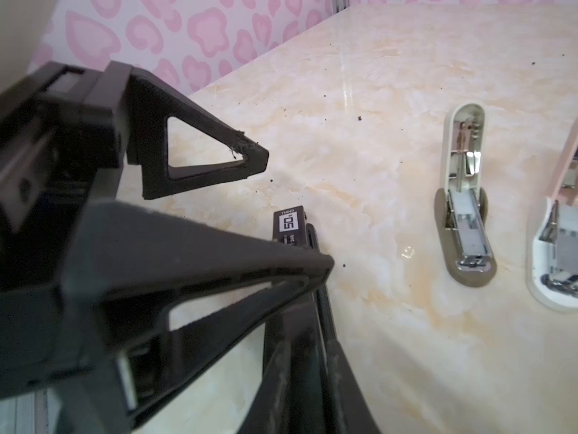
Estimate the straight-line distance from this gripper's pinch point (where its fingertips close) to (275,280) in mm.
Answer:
35

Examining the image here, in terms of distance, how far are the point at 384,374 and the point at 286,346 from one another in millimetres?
81

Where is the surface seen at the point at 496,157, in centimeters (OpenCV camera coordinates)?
(18.6, -4.9, 20.2)

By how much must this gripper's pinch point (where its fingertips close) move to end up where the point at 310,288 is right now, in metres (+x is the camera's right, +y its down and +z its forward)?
(0.002, -0.023, 0.004)

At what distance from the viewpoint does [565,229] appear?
132 mm

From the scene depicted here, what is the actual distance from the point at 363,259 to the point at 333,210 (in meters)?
0.053

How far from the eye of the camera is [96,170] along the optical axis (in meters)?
0.092

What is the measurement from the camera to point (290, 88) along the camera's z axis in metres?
0.393

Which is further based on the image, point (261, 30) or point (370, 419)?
point (261, 30)

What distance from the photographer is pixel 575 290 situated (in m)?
0.120

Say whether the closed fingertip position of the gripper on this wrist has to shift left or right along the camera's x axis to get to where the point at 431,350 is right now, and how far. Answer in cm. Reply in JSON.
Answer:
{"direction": "right", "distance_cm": 7.6}

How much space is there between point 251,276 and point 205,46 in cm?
61.9

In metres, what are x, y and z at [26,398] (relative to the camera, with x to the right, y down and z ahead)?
(-0.182, 0.119, 0.184)

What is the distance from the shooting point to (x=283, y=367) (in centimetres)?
7.9

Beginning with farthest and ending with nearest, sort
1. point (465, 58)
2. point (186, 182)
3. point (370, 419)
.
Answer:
point (465, 58) > point (186, 182) > point (370, 419)

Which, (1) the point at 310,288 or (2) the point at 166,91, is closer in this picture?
(1) the point at 310,288

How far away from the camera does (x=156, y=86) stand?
128mm

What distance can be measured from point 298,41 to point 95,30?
1.196 feet

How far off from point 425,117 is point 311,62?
0.863ft

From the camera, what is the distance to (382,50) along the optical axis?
396mm

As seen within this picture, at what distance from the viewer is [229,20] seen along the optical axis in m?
0.547

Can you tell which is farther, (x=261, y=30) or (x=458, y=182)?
(x=261, y=30)

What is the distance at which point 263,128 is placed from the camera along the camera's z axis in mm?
337

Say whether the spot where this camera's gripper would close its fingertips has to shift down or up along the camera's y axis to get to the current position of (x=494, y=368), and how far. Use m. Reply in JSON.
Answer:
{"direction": "down", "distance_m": 0.025}

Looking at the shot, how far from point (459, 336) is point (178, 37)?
2.092 feet

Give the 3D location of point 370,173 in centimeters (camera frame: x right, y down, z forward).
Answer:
(8.0, -4.0, 23.2)

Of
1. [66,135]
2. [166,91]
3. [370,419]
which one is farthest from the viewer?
[166,91]
